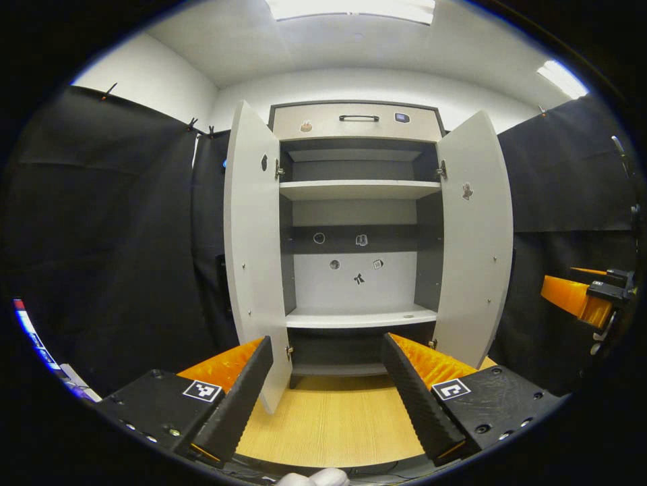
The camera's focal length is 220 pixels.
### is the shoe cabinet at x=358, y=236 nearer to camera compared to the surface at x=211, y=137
yes

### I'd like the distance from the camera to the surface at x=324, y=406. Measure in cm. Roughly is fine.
50 centimeters

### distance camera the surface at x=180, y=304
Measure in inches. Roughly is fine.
33 inches

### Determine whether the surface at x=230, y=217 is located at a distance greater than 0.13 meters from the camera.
yes

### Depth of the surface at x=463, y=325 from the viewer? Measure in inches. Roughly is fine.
14 inches

